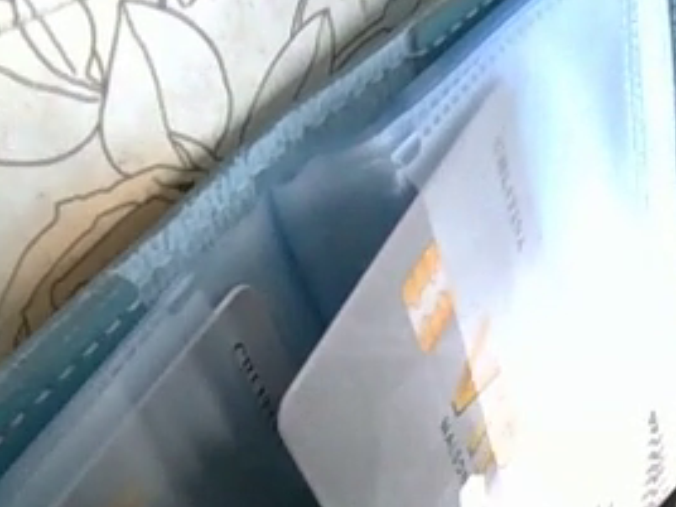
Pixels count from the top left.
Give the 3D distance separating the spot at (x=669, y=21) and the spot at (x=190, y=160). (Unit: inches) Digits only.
3.1

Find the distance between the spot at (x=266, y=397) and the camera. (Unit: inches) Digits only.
4.7

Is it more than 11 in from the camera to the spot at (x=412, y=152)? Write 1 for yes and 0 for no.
0

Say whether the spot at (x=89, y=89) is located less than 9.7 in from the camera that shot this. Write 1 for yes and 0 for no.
1

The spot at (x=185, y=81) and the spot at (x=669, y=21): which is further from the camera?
spot at (x=669, y=21)

